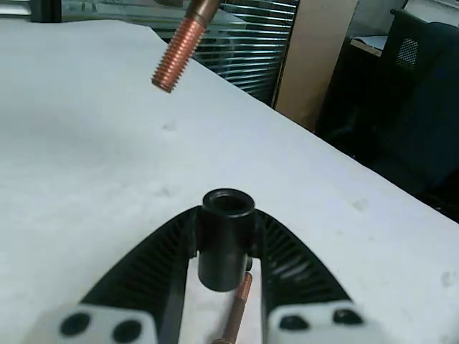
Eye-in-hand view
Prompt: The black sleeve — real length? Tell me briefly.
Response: 4.4 cm or so.

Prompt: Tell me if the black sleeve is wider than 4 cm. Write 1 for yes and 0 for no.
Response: 0

